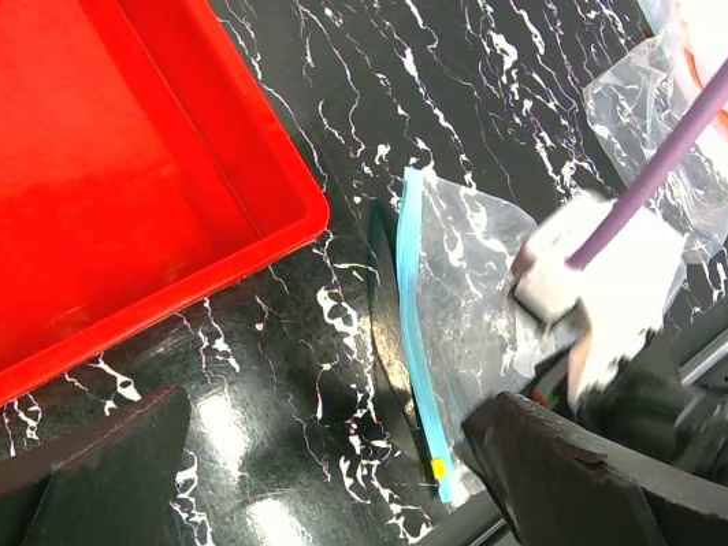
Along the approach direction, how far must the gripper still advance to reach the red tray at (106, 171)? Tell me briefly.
0.230 m from the fingertips.
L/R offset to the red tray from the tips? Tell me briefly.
0.161 m left, roughly.
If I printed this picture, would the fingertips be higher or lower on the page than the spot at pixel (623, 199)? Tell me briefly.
The fingertips are lower in the picture.
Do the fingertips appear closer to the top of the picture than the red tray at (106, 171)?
No.
